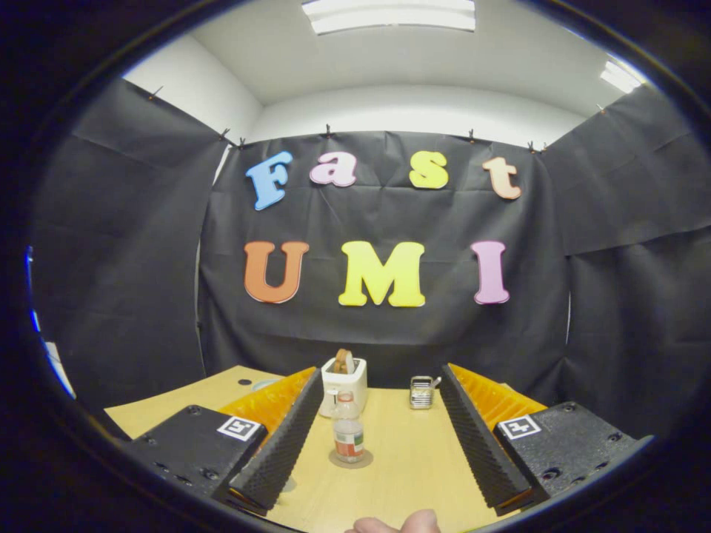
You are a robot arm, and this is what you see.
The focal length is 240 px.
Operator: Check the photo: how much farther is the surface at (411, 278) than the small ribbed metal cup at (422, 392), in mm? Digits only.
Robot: 333
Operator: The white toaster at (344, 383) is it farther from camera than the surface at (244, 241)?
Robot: Nope.
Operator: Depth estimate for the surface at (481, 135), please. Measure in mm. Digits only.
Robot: 1166
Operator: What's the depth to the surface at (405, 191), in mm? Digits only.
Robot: 1072
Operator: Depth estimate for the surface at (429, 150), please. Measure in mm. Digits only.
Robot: 1133
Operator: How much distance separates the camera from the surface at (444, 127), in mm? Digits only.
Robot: 1229
